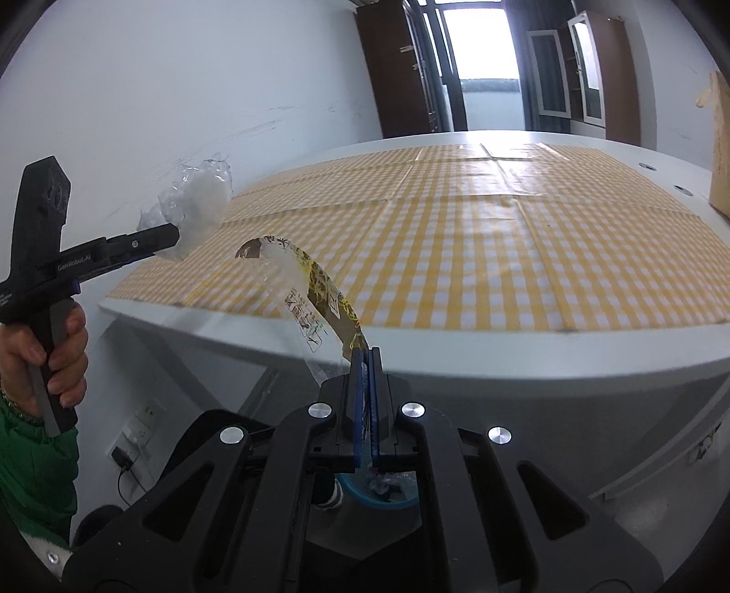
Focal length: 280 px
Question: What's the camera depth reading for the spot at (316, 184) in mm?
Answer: 637 mm

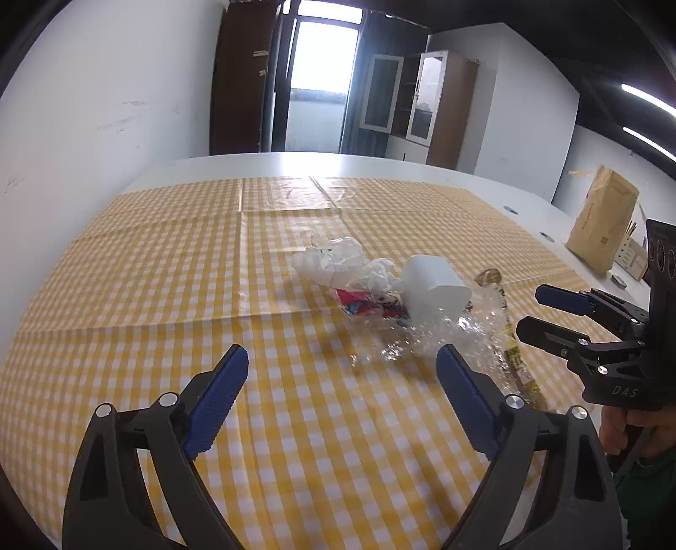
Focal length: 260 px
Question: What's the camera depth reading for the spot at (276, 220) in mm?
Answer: 454 mm

